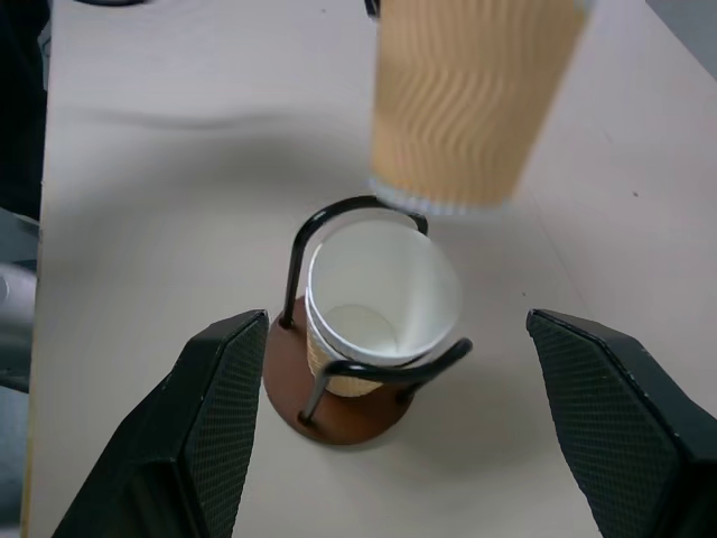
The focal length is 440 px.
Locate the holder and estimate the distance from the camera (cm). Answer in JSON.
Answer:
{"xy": [288, 387], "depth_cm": 27.7}

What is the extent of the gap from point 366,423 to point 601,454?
213 millimetres

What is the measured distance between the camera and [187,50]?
411 mm

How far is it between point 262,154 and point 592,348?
331mm

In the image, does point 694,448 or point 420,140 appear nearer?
point 694,448

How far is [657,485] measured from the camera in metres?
0.062

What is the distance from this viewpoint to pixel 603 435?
0.075 m

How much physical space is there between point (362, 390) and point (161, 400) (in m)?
0.201

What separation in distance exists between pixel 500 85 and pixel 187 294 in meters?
0.241

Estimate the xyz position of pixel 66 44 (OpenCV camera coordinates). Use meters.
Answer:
(-0.258, -0.202, 0.392)

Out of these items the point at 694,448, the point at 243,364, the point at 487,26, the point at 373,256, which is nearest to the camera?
the point at 694,448

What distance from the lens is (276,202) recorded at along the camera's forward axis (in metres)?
0.346

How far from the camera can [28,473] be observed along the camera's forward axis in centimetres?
24.3

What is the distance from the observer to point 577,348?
83 millimetres

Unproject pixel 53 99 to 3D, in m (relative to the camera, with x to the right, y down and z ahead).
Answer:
(-0.248, -0.140, 0.361)

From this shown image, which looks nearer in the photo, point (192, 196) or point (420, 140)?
point (420, 140)

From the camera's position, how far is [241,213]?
33.6 centimetres

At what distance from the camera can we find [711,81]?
58.0 centimetres
